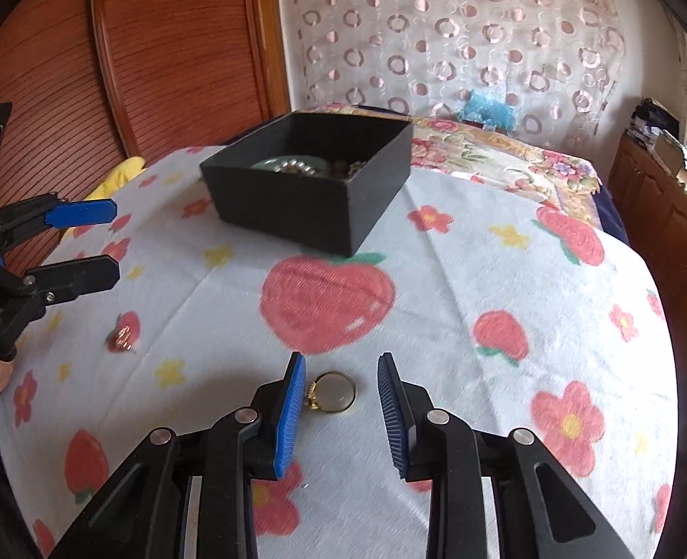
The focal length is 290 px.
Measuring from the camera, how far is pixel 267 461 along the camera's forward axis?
0.064m

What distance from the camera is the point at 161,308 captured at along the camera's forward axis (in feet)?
0.556

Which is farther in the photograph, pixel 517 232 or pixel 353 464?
pixel 517 232

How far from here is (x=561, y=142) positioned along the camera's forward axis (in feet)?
4.369

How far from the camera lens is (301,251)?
0.641ft

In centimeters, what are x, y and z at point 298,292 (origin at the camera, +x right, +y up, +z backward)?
(-2.7, -0.8, -17.1)

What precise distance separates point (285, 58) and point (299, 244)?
2.371 metres

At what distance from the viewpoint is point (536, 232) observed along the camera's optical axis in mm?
198

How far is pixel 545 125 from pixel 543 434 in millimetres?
2044

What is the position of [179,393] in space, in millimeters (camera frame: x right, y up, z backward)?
(-88, -61, -128)

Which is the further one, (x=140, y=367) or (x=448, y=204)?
(x=448, y=204)

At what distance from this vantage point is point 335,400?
12.4 cm

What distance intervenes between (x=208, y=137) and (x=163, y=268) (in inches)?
40.67

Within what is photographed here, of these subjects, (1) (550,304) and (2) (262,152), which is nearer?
(1) (550,304)

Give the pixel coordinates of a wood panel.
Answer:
(166, 69)

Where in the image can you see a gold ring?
[332,392]

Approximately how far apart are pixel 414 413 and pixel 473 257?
0.438ft

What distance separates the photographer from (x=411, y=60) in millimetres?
1472

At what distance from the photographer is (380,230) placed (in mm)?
205
